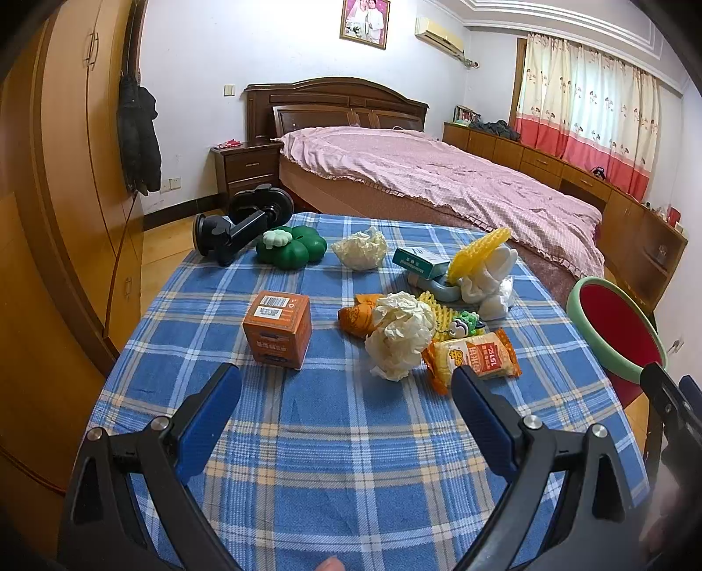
### In the camera's view, which way would the green clover toy seen at 291,245 need to slide to line up with the orange snack packet seen at 475,358: right or left?
right

### Coming at the black phone mount seen at 239,229 from the same side as the orange snack packet seen at 475,358: is that the right or left in the camera image?
right

### If the rule is 'grab the green clover toy seen at 291,245 unless it is farther from the camera than the orange snack packet seen at 475,358', should the green clover toy seen at 291,245 be grabbed?
no

### If the image were wrongly displayed as its mirror image, which way would one look from the crumpled white paper ball seen at 402,333 to find the green clover toy seen at 291,245, left or right?
right

